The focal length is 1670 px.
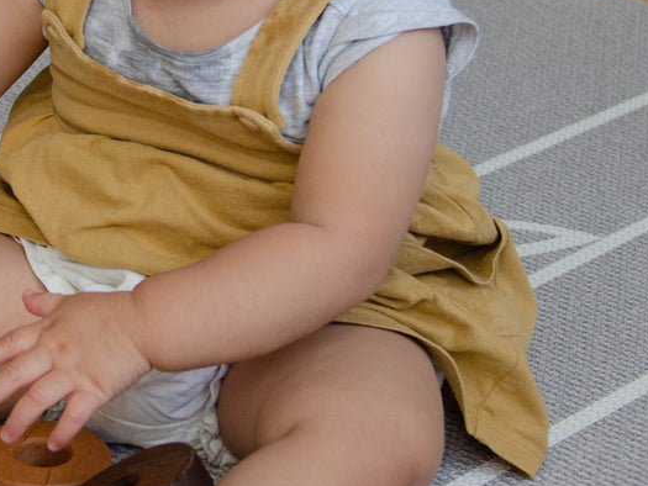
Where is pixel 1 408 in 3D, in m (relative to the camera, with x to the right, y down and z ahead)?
(-0.15, 0.08, 0.76)

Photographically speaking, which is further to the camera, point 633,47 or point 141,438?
point 633,47

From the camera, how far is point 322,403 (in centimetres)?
69

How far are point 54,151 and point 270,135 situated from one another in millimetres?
115

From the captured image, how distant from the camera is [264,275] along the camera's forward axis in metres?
0.66

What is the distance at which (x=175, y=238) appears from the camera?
2.46ft

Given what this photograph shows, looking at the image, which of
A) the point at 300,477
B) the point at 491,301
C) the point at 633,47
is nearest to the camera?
the point at 300,477

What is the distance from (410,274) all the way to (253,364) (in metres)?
0.09

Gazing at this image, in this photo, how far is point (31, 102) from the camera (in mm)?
828

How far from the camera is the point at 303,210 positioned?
2.26 feet

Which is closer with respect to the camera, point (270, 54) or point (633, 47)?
point (270, 54)

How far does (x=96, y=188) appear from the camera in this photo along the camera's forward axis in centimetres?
76

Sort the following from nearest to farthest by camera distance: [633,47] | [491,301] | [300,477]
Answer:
[300,477] < [491,301] < [633,47]

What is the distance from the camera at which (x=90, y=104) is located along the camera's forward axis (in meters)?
0.77

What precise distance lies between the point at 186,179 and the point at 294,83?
2.8 inches

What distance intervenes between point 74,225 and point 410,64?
0.17m

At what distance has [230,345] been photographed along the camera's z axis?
66 cm

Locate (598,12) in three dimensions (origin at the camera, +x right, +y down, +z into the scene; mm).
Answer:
(202, -171, 1263)

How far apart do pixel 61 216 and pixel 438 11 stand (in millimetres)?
193

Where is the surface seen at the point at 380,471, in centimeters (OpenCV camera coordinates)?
(2, 9, 68)

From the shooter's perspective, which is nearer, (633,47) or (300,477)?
(300,477)

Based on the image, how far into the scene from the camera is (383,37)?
27.7 inches

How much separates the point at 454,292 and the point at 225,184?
0.41 feet
